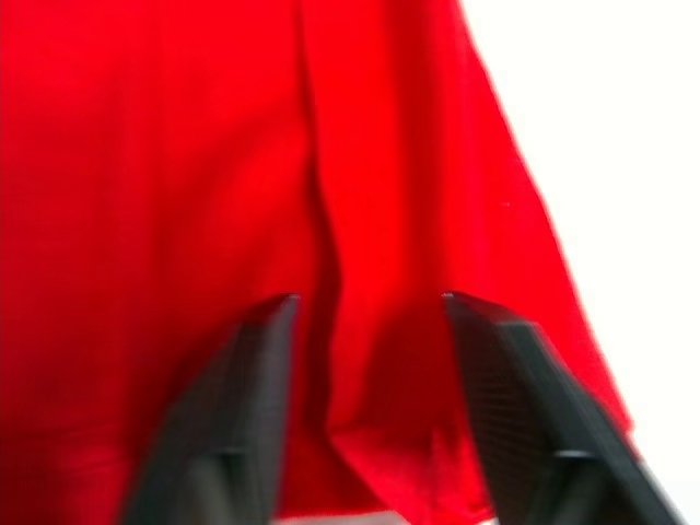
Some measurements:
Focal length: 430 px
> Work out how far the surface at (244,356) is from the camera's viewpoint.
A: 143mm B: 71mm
B
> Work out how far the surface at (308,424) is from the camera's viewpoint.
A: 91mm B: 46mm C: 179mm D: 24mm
A
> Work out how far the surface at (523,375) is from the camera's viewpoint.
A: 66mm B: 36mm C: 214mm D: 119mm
A
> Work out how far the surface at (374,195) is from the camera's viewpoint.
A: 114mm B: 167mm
A
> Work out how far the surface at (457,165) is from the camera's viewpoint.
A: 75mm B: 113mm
B
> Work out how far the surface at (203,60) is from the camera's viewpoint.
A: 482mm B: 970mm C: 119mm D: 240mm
C
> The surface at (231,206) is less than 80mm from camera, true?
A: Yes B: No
B
